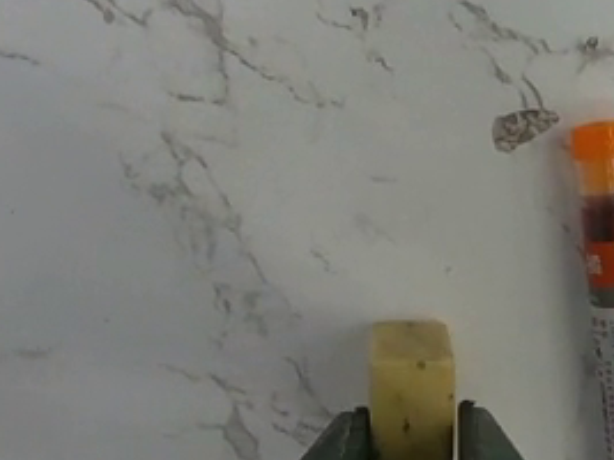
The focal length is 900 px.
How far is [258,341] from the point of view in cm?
15.6

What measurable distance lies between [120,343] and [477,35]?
79 millimetres

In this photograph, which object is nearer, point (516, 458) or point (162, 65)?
point (516, 458)

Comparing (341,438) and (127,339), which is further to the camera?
(127,339)

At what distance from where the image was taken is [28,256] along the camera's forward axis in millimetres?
159

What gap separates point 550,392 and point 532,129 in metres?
0.04

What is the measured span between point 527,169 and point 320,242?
36 millimetres

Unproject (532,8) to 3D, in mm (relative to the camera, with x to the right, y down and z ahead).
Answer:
(35, -34, 140)

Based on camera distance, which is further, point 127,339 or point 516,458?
point 127,339

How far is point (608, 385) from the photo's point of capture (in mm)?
141

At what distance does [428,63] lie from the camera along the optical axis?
143 mm

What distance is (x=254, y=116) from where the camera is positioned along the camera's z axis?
14.9cm

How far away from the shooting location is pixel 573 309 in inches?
5.77

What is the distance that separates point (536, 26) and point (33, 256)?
9.1cm

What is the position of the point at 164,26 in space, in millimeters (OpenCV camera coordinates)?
(-22, -32, 149)

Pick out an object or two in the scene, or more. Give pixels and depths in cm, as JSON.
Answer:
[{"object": "orange cap", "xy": [603, 143], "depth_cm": 13.6}, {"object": "small yellow block", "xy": [410, 371], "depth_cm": 13.4}]

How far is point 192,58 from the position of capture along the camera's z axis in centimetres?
14.9

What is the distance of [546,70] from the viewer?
141mm
